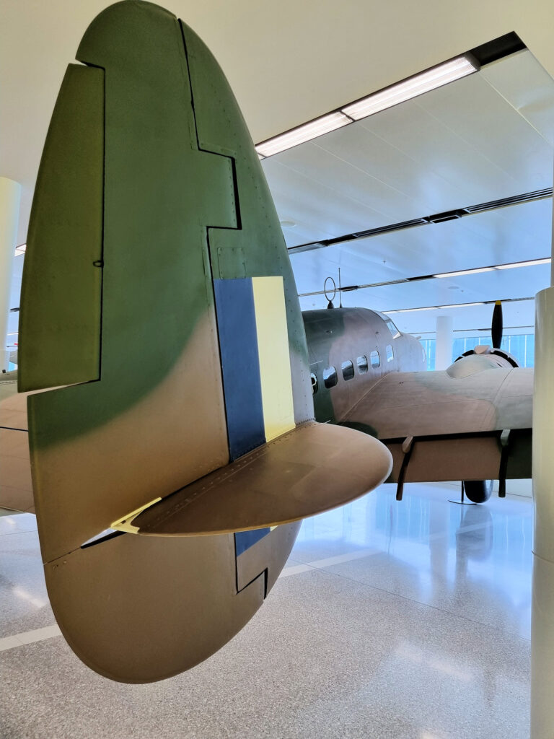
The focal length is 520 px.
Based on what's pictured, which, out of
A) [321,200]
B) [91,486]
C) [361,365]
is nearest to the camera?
[91,486]

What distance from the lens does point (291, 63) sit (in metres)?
4.69

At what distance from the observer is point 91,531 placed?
137 centimetres

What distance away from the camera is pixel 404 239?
410 inches

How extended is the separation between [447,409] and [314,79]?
3.65 meters

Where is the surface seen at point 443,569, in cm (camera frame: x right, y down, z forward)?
(179, 213, 555)

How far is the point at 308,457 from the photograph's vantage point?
157 cm

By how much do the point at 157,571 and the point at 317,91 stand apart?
5027mm

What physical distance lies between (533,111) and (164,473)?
6.03 meters

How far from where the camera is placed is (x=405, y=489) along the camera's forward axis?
1012 centimetres

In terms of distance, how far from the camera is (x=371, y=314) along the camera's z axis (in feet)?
24.0

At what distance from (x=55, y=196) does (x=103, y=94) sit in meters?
0.33

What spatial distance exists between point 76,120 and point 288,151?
579 centimetres

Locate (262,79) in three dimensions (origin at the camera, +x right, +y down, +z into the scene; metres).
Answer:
(-0.14, -2.76, 4.95)

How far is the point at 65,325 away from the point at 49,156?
0.44 metres

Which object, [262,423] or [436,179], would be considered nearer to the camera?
[262,423]

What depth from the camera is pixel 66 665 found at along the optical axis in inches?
134

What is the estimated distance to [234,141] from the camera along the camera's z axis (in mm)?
1804

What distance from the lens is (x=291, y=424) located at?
6.37 feet

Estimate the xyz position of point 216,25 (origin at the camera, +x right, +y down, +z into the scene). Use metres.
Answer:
(-0.48, -2.73, 4.13)

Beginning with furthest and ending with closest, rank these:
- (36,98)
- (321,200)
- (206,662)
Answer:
(321,200) → (36,98) → (206,662)

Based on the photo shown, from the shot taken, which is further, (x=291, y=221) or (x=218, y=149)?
(x=291, y=221)

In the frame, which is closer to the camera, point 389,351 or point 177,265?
point 177,265
